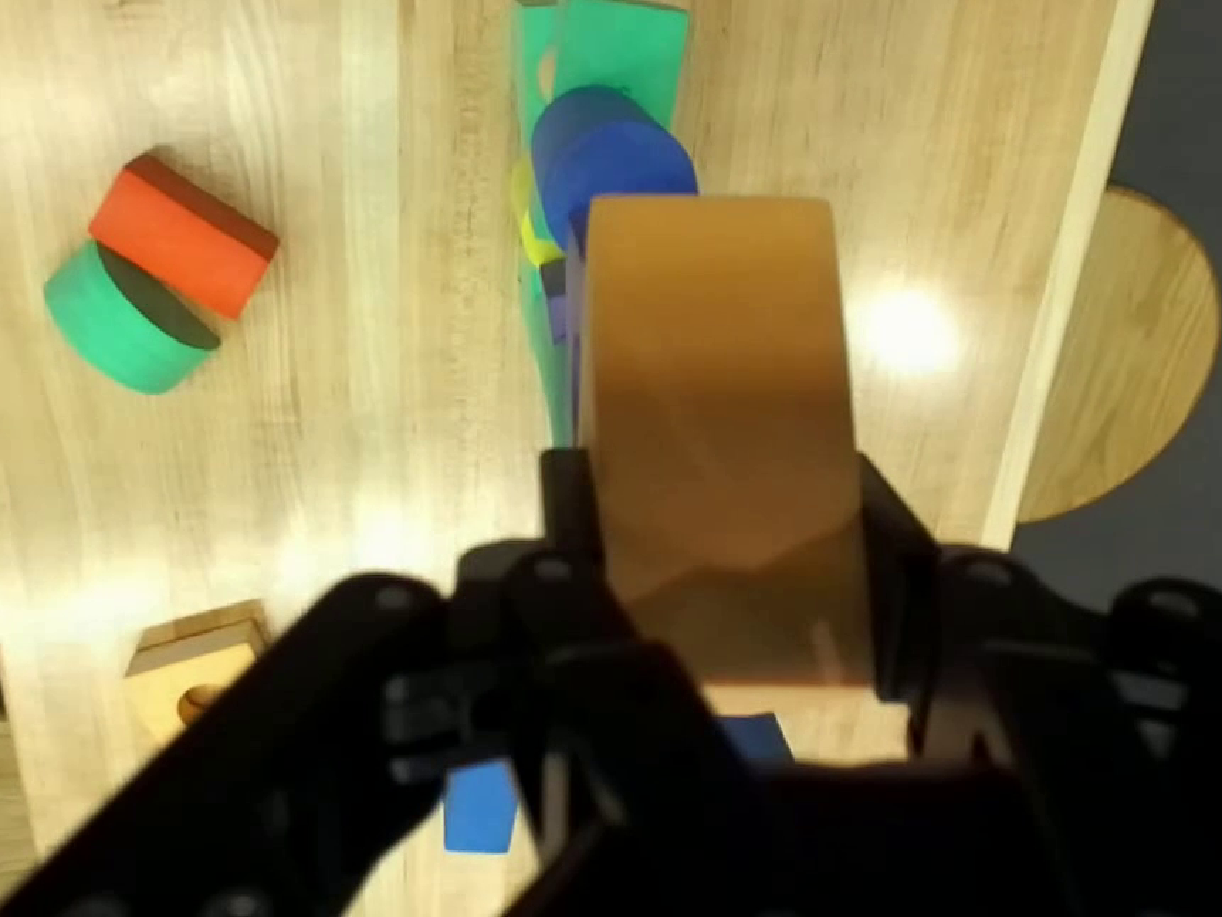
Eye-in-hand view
In the real world, the longest dimension of the orange block located at [165, 223] is about 0.07 m.
The orange block located at [165, 223] has a width of 0.05 m.
The camera is separated from the orange block located at [165, 223] by 0.47 m.
